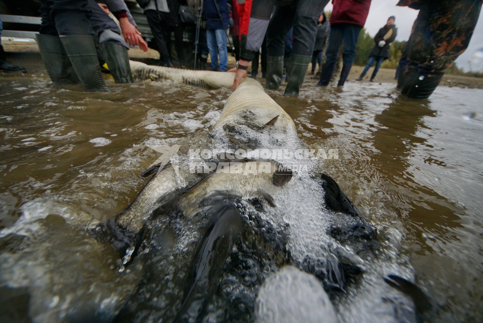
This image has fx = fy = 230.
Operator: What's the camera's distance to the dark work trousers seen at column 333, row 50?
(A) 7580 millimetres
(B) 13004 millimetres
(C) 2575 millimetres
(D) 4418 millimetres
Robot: (C)
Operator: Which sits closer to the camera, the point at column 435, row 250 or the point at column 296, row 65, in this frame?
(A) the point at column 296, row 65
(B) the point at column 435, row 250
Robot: (B)
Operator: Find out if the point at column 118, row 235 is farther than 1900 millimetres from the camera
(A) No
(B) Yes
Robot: (A)
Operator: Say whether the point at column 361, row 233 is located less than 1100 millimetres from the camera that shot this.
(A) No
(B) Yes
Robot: (B)
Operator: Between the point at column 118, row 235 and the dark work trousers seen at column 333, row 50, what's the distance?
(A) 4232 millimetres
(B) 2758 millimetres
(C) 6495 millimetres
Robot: (B)
